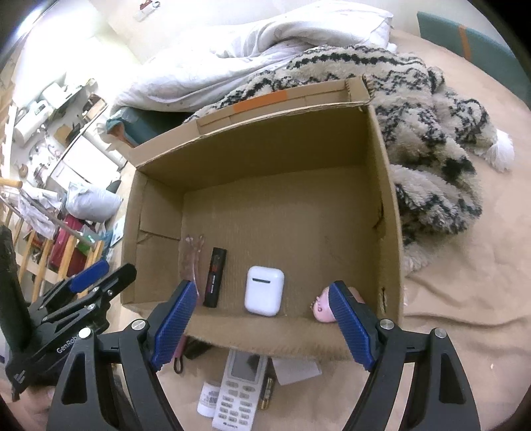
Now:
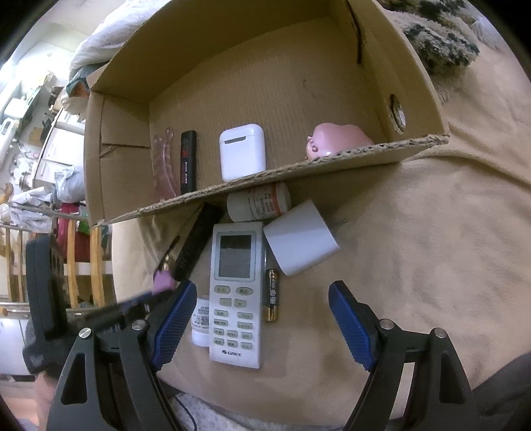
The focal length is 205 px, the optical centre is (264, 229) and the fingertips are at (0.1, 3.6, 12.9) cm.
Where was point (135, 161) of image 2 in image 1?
[165, 252]
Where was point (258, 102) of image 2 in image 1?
[285, 245]
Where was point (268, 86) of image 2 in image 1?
[296, 233]
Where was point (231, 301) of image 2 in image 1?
[237, 393]
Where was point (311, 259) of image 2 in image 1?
[301, 378]
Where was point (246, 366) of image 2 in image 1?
out of view
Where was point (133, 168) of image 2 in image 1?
[163, 259]
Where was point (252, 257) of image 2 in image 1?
[258, 369]
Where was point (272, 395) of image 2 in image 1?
out of view
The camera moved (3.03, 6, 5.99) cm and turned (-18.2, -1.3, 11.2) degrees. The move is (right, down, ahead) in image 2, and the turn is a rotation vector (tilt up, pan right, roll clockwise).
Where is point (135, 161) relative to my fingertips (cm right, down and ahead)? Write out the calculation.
In image 1: (165, 252)
Lens distortion: too large to triangulate
Depth by eye ≈ 21.4 cm
Right of the camera ≈ -16.6 cm
Down from the camera ≈ -8.7 cm
From the fingertips = (right, down, depth) − fingertips = (-16.6, -8.7, 21.4) − (0.1, 3.6, 12.9) = (-16.7, -12.3, 8.5) cm
Is that point where the fingertips would close? no
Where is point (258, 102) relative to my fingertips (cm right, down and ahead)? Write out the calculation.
In image 1: (285, 245)
Lens distortion: too large to triangulate
Depth by eye ≈ 16.4 cm
Right of the camera ≈ -0.5 cm
Down from the camera ≈ -11.8 cm
From the fingertips = (right, down, depth) − fingertips = (-0.5, -11.8, 16.4) − (0.1, 3.6, 12.9) = (-0.6, -15.4, 3.5) cm
Is that point where the fingertips would close? no
